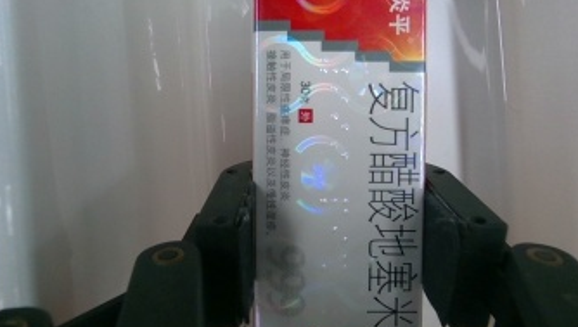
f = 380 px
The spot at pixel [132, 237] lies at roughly 7.4 inches from the camera.
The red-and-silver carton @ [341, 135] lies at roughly 3.5 inches from the camera.
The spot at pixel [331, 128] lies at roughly 3.5 inches from the camera.
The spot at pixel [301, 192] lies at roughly 3.5 inches from the camera.
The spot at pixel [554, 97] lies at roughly 7.5 inches from the camera.
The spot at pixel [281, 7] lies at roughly 3.5 inches from the camera.
